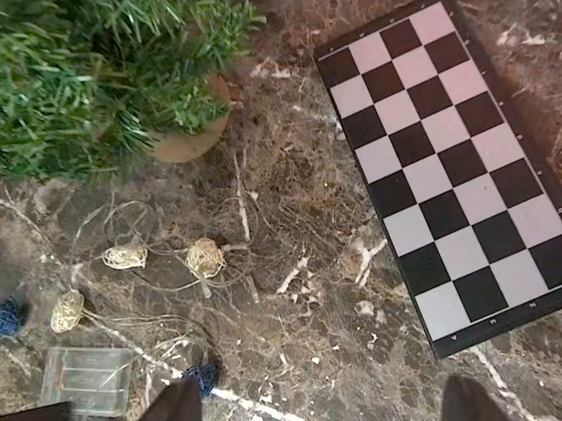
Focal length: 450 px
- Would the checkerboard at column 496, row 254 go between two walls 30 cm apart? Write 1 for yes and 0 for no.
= 1
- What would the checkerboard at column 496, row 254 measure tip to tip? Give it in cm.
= 27.7
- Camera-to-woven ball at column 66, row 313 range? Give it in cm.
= 42.1
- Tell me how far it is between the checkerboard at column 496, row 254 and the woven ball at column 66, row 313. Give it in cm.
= 38.7
